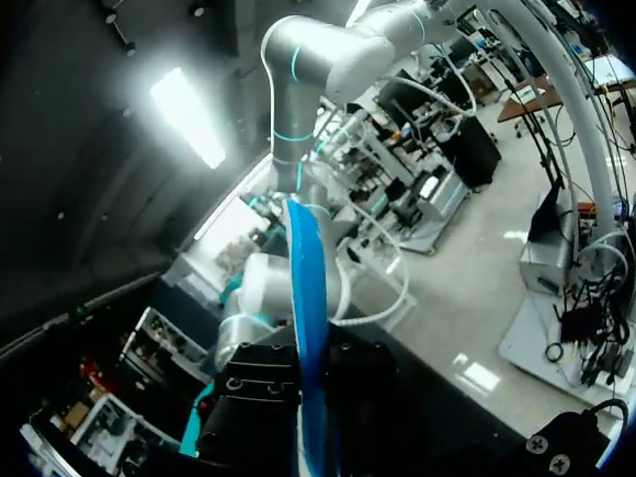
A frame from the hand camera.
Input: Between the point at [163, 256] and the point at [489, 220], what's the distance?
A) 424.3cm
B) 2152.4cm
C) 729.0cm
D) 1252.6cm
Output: C)
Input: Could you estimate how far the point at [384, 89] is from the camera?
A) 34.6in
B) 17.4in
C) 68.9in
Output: C)
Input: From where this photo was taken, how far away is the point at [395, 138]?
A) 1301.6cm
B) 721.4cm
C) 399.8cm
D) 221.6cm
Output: D)
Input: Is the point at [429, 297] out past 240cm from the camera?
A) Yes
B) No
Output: B)
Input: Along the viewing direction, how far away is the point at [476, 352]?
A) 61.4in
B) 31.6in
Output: B)
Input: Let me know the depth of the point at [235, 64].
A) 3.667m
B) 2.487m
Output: B)
